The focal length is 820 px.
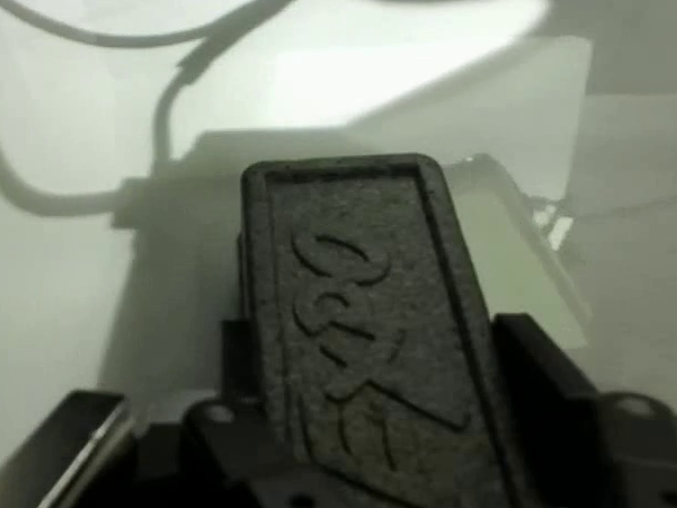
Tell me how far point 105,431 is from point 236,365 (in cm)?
3.6

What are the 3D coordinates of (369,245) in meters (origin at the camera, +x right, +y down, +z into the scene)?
(0.006, -0.002, 0.174)

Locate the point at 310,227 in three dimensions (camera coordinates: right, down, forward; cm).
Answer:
(-0.6, -0.6, 17.5)

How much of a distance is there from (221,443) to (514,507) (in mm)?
52

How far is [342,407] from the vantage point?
0.147 meters

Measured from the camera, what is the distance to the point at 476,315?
16.1 centimetres

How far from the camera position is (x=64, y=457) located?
104 mm

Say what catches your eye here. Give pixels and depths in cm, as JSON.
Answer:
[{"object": "eraser", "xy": [357, 263], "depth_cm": 17.0}]

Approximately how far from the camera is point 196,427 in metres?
0.116

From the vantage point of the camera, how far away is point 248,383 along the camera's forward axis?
13.8 centimetres

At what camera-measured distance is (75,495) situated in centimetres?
9.7

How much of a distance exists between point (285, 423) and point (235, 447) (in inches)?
1.31

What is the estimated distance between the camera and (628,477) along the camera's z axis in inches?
4.11

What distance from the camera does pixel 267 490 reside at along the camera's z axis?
0.095m

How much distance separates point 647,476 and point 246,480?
0.050 meters
